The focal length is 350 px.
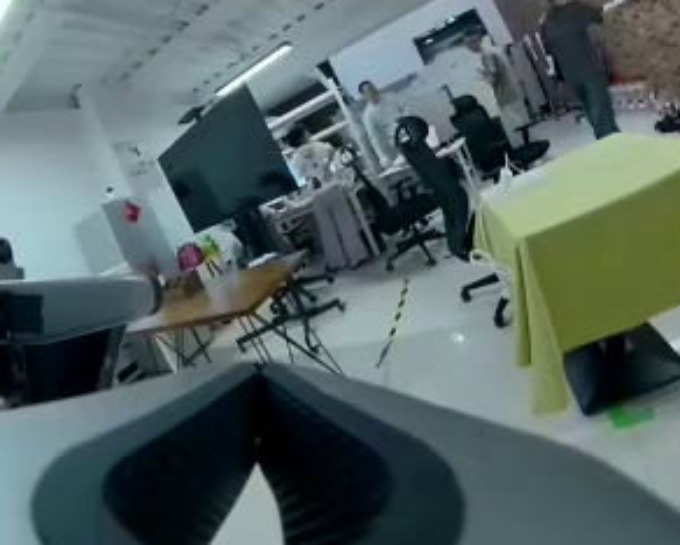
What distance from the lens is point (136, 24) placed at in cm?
211.9

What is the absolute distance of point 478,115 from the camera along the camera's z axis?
3.134 metres

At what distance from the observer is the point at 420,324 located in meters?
2.153

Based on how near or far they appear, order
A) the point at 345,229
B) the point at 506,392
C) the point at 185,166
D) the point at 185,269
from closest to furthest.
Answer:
the point at 506,392
the point at 185,166
the point at 185,269
the point at 345,229

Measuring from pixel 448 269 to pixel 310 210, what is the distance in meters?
1.600

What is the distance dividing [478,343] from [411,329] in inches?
18.23

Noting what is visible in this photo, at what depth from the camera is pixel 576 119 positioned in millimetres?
5076

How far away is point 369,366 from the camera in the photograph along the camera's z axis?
1.959m

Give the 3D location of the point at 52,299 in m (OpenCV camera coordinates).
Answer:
(-0.138, 0.020, 0.139)

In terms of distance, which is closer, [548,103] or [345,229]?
[345,229]

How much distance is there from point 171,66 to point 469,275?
11.715ft

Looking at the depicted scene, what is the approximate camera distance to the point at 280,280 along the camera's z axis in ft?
4.896

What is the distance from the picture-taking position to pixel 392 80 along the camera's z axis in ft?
15.803

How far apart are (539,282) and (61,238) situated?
3.236m

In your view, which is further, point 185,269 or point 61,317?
point 185,269

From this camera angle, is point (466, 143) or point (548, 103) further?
point (548, 103)

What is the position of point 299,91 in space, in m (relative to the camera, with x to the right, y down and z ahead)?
(-0.500, -2.474, 4.388)

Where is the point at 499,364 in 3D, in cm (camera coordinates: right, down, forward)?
(70.6, 41.8, 157.3)

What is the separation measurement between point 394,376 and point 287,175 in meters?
1.202

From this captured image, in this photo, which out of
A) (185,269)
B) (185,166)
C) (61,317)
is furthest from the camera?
(185,269)

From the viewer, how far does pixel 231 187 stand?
85.22 inches

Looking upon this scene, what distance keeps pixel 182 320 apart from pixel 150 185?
2.468 m

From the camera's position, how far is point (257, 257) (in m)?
2.872
